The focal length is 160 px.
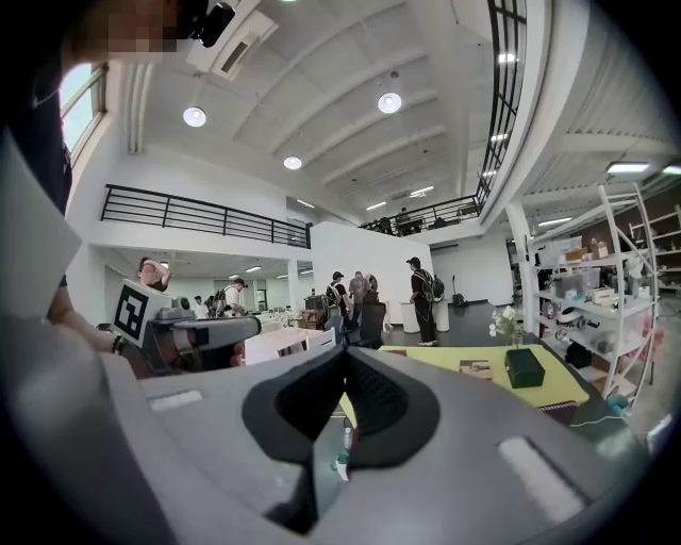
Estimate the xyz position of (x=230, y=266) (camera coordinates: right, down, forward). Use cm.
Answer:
(-426.0, -2.9, 527.4)

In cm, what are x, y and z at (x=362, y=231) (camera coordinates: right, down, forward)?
(52.9, -106.1, 465.3)

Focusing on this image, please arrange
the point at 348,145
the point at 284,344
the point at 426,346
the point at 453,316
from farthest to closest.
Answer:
the point at 348,145
the point at 453,316
the point at 426,346
the point at 284,344

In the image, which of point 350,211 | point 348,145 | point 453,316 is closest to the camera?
point 453,316

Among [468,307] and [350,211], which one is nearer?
[468,307]

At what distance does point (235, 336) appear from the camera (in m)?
0.17

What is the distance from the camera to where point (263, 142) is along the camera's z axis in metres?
4.20

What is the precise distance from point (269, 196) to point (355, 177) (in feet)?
12.82

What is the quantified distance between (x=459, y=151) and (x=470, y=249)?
11.337ft

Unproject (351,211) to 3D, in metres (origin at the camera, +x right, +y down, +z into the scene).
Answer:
(0.396, -3.058, 8.461)

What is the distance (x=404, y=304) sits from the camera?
3.48 metres

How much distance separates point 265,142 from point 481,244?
8337 mm

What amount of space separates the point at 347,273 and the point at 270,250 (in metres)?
2.41

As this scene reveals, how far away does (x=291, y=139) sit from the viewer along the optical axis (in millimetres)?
4448

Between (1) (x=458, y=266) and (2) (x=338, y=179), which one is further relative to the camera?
(2) (x=338, y=179)

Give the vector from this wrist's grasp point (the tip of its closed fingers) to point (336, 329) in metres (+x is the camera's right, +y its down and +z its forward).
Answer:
(-0.104, 0.851, 2.141)

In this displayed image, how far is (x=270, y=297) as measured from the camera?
905.3cm

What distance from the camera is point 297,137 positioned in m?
4.41

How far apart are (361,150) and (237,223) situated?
5.01 metres

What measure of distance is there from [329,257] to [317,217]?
396.8 centimetres

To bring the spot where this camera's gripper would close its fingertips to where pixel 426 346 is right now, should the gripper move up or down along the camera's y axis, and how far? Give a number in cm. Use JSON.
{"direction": "down", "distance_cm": 139.4}

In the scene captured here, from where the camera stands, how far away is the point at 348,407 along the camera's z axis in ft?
2.42

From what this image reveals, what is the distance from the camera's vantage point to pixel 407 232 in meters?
5.98

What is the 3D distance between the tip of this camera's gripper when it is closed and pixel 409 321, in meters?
3.80

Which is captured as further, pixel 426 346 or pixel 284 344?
pixel 426 346

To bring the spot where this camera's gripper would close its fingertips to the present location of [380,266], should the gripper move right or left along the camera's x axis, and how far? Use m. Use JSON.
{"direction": "right", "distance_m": 0.997}

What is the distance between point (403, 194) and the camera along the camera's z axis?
7.74 meters
